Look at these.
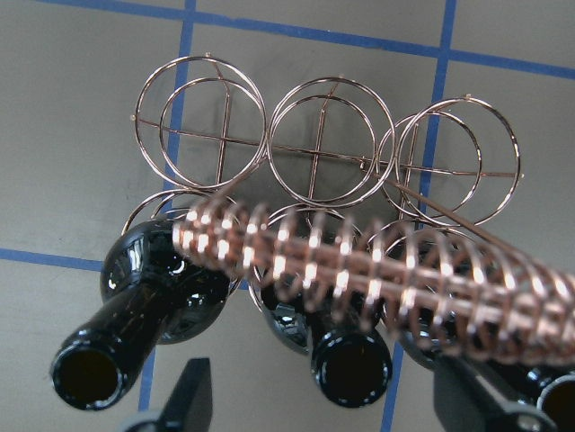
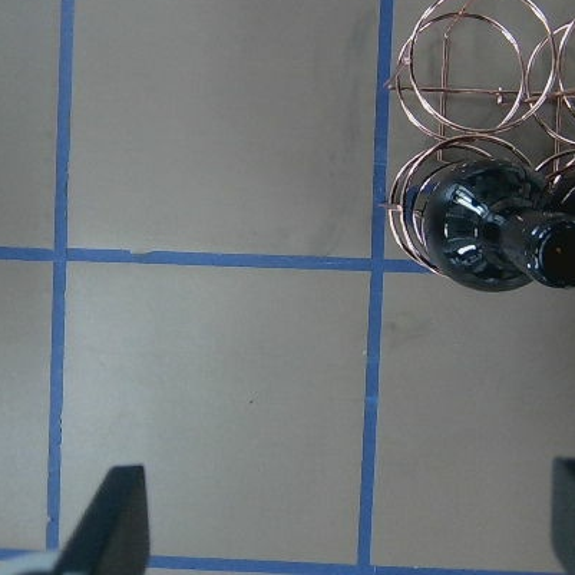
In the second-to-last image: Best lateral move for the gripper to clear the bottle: right.
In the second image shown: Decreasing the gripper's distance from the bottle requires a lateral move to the right.
